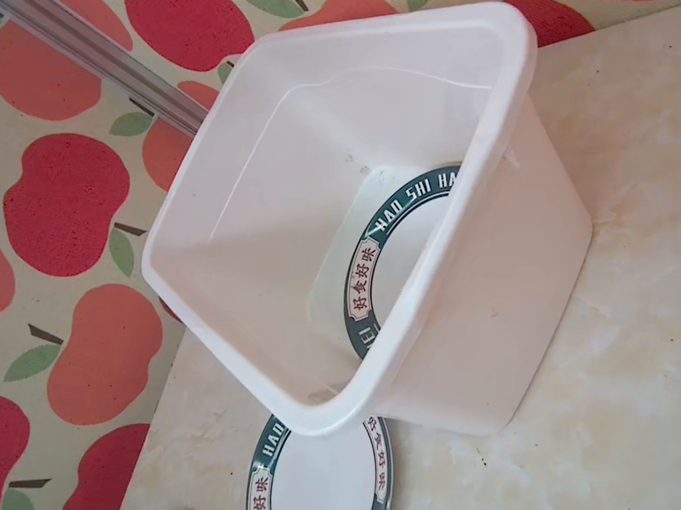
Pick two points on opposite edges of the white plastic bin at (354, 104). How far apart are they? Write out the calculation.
Actual span ~ 35.8 cm
Opposite edges: (142, 266), (582, 204)
Apparent span = sqrt((582 - 142)**2 + (266 - 204)**2) = 444 px
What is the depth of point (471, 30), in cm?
26.3
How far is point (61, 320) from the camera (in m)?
0.662
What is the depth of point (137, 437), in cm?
73.7
